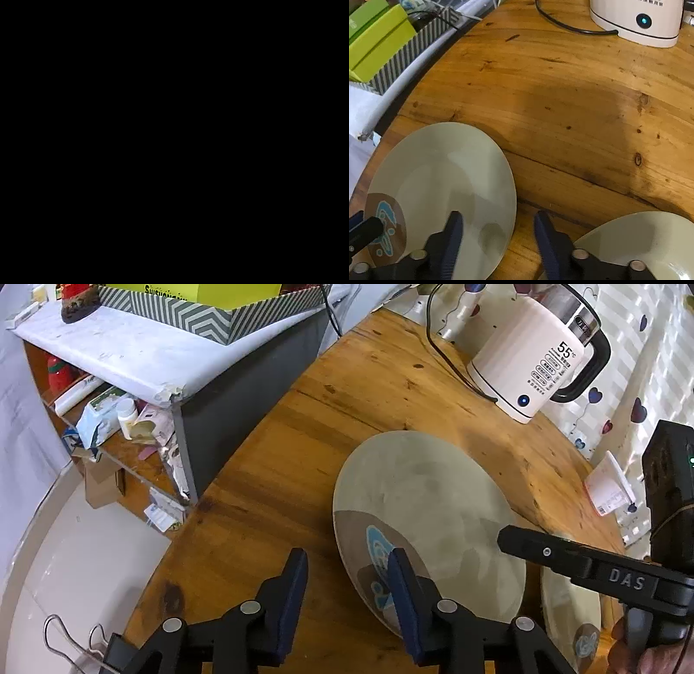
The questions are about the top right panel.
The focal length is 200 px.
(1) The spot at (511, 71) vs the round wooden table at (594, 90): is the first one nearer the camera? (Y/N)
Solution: N
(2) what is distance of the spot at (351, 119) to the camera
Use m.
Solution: 0.268 m
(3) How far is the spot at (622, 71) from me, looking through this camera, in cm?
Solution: 18.6 cm
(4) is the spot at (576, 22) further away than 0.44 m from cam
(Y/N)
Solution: N
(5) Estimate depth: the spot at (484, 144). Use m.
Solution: 0.149 m
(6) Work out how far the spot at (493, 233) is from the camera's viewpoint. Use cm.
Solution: 11.6 cm
